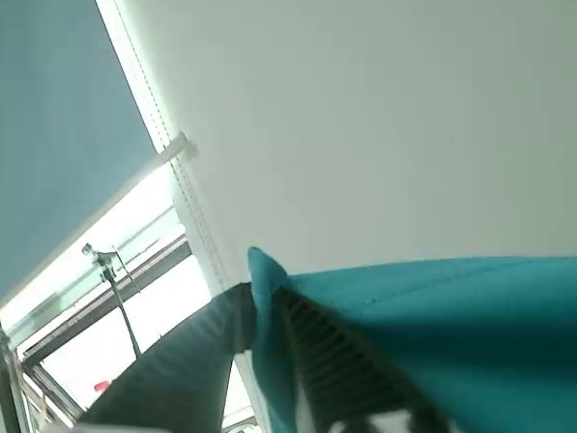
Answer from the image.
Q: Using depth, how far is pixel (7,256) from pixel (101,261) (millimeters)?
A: 257
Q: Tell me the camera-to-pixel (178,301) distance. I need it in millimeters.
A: 1036
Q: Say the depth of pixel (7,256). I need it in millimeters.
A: 1059
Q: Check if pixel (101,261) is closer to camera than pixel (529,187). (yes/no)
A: No
